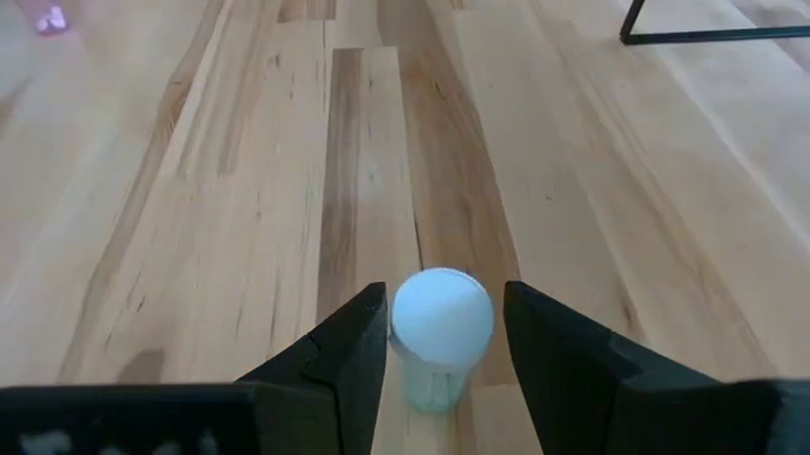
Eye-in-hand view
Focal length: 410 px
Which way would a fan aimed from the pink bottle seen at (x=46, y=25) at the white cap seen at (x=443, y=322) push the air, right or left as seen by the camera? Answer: right
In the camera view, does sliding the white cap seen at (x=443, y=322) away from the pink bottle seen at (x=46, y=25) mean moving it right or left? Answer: right
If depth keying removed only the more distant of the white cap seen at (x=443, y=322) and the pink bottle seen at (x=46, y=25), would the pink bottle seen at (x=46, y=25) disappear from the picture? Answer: yes
